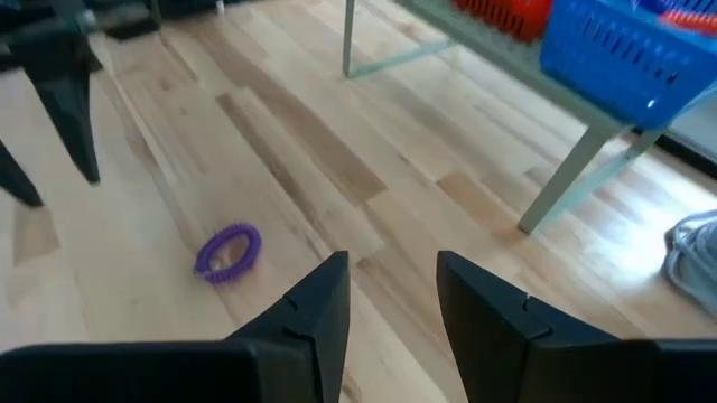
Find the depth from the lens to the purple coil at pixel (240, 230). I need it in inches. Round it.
12 inches
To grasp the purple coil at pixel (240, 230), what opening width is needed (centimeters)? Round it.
6 centimeters
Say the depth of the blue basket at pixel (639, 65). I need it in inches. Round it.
8 inches
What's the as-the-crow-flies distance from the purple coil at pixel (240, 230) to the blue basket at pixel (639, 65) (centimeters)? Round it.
30 centimeters
